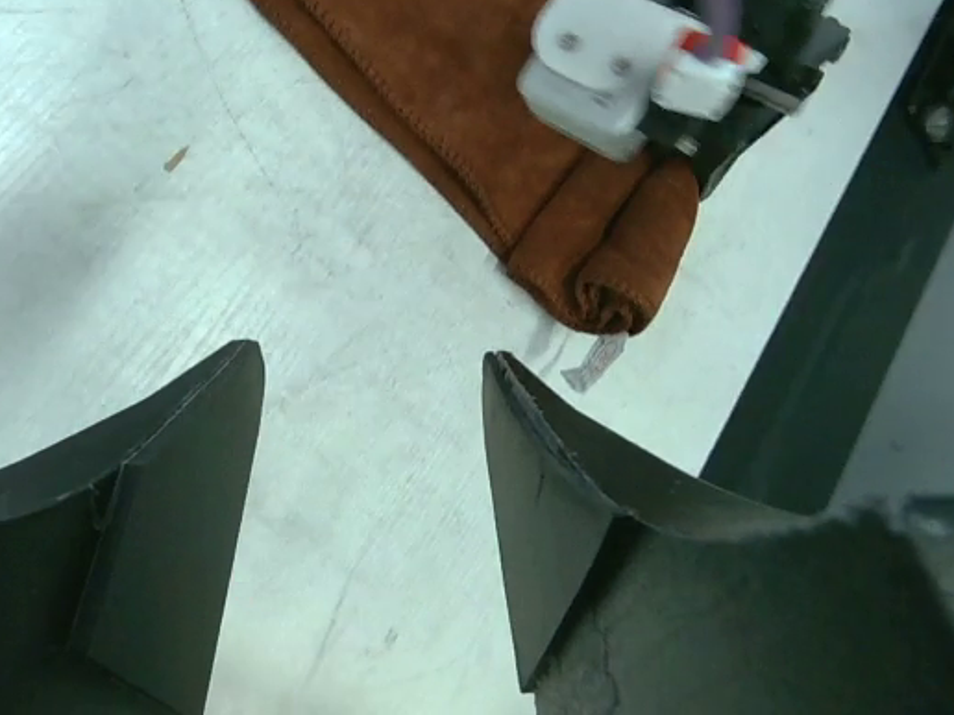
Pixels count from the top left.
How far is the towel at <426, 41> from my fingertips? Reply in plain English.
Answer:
The towel at <426, 41> is located 8.2 in from the end effector's fingertips.
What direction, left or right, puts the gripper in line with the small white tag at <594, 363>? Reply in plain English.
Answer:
To reach the small white tag at <594, 363>, the hand has to go right.
